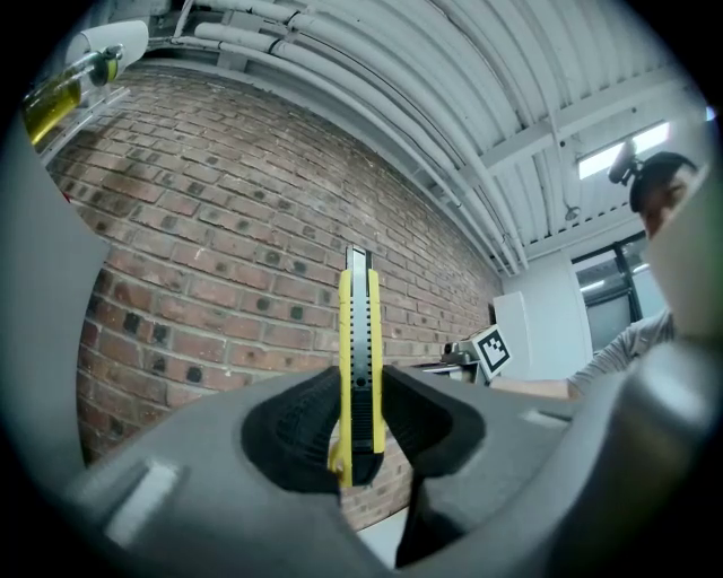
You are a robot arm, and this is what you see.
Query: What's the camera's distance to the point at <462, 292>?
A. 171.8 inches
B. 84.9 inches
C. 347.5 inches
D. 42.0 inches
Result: D. 42.0 inches
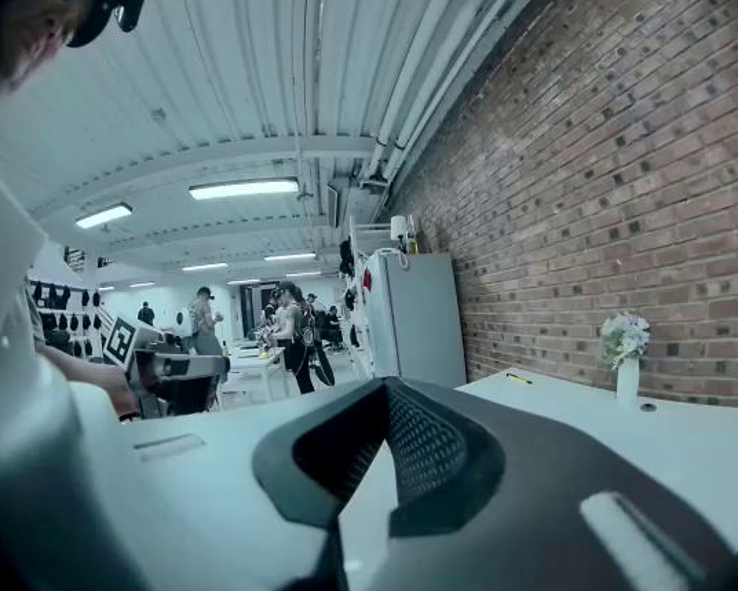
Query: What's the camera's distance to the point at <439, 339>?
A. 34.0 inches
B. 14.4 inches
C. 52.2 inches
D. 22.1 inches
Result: C. 52.2 inches
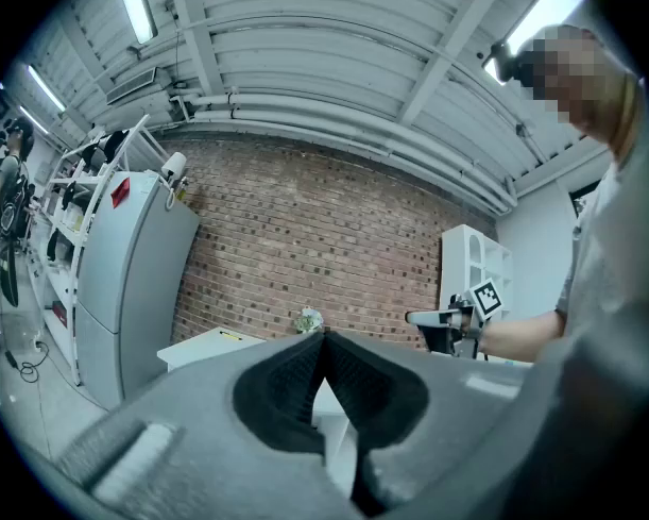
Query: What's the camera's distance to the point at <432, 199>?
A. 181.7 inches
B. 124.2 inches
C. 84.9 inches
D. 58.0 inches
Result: D. 58.0 inches
